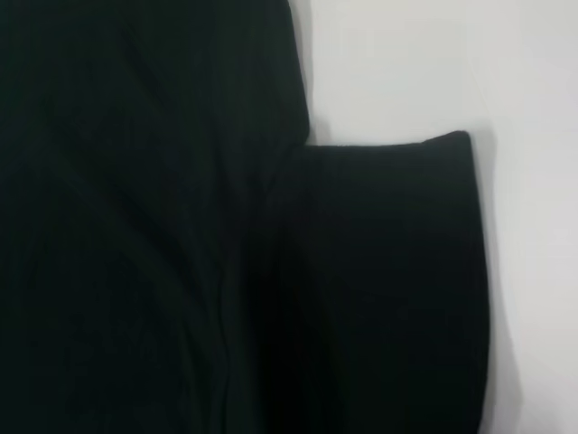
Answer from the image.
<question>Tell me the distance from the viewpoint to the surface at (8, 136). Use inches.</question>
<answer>17.4 in</answer>
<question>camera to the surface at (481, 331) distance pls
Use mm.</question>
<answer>202 mm</answer>
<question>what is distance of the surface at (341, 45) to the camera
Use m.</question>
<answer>0.280 m</answer>
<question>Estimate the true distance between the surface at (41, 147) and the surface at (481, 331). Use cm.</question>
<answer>34.1 cm</answer>
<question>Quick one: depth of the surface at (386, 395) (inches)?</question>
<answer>8.4 in</answer>
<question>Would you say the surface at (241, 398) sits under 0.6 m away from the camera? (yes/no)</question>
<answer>Yes</answer>
